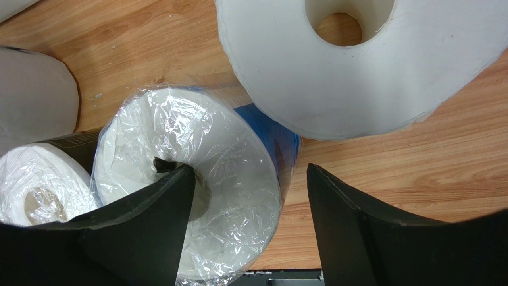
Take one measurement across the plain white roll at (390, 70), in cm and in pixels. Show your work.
Actual size ~ 9.7 cm
Edge pixels: (233, 70), (482, 70)
Size in pixels = 482 - 233 = 249 px
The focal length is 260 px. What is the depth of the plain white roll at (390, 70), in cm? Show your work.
Distance = focal length * actual size / size in pixels = 260 * 9.7 / 249 = 10.1 cm
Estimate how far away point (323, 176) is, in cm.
11.8
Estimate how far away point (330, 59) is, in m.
0.11
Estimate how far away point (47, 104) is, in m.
0.24
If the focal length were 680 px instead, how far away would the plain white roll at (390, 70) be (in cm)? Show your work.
Distance = focal length * actual size / size in pixels = 680 * 9.7 / 249 = 26.5 cm
